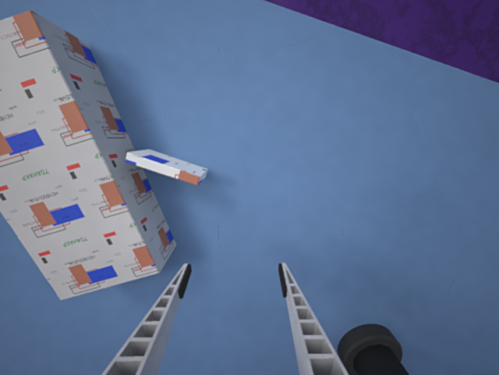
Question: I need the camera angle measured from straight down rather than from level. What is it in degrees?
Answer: 15

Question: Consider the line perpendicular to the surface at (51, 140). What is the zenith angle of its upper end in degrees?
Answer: 0

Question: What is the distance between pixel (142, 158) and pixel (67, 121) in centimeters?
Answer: 5.9

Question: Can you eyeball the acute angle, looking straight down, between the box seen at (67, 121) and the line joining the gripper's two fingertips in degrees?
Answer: 74

